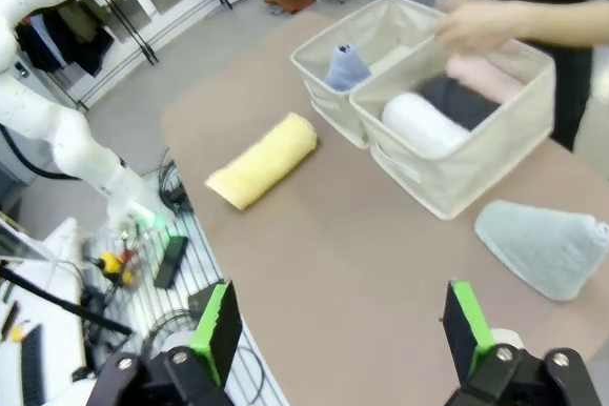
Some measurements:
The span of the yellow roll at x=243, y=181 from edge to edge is 8.2 centimetres.
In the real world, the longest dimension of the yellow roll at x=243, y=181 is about 21.4 centimetres.
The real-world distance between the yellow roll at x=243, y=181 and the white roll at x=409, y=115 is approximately 32.3 centimetres.
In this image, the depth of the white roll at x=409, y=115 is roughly 61.5 centimetres.
